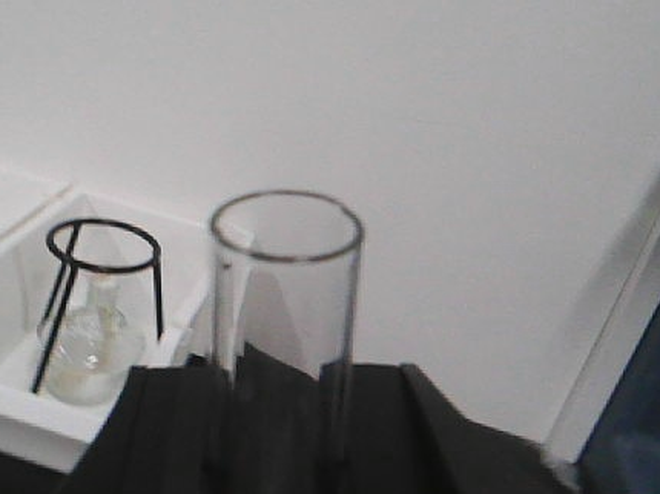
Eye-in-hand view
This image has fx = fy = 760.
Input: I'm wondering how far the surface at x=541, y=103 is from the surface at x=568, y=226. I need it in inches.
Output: 4.0 in
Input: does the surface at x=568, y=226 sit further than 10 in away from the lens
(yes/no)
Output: Yes
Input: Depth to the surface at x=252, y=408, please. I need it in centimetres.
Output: 10.4 cm
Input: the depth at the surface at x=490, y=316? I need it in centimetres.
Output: 65.8 cm
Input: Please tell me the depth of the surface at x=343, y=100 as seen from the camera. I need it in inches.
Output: 23.6 in
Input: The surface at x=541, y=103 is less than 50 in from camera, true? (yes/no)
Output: Yes
